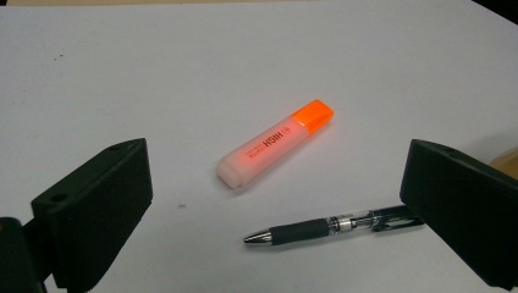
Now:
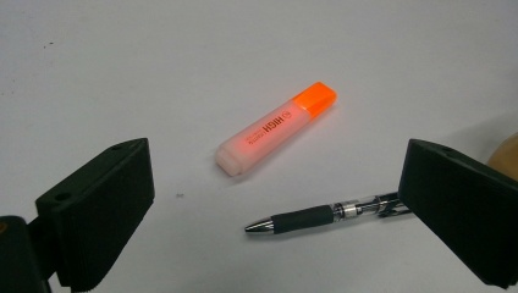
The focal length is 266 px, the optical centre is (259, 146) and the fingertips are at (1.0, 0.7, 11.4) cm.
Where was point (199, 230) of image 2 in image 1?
[200, 240]
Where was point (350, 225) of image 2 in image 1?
[345, 238]
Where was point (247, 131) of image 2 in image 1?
[248, 145]
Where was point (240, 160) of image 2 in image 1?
[240, 173]
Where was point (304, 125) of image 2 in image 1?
[302, 140]
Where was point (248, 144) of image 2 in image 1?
[248, 158]
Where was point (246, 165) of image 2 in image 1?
[246, 178]
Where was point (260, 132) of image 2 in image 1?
[260, 146]
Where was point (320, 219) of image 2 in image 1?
[316, 231]
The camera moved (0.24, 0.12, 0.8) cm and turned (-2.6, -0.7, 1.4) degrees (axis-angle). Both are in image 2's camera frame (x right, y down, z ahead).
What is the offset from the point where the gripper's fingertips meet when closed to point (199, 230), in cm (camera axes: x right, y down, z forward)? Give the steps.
Same point in image 1: (200, 240)
Lens distortion: small
Corrected for the turn = (200, 240) rotated by (2.6, 0.7, -1.4) degrees = (206, 228)
Disparity in x = 206 - 199 = 7 px, too small to triangulate
Estimated depth ≈ 15.7 cm
Right of the camera = (x - centre x) * depth / focal length = (199 - 259) * 15.7 / 266 = -3.5 cm
Down from the camera = (y - centre y) * depth / focal length = (230 - 146) * 15.7 / 266 = 5.0 cm
From the fingertips = (right, down, depth) - fingertips = (-3.5, 5.0, 15.7) - (1.0, 0.7, 11.4) = (-4.5, 4.3, 4.3) cm
Is that point where the fingertips would close? no
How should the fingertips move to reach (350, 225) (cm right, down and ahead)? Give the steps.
Same point in image 1: (345, 238)
Lens distortion: small
Corrected for the turn = (345, 238) rotated by (2.6, 0.7, -1.4) degrees = (349, 223)
Disparity in y = 223 - 225 = -2 px, too small to triangulate
Estimated depth ≈ 17.1 cm
Right of the camera = (x - centre x) * depth / focal length = (350 - 259) * 17.1 / 266 = 5.9 cm
Down from the camera = (y - centre y) * depth / focal length = (225 - 146) * 17.1 / 266 = 5.1 cm
From the fingertips = (right, down, depth) - fingertips = (5.9, 5.1, 17.1) - (1.0, 0.7, 11.4) = (4.9, 4.4, 5.7) cm
Is that point where the fingertips would close? no
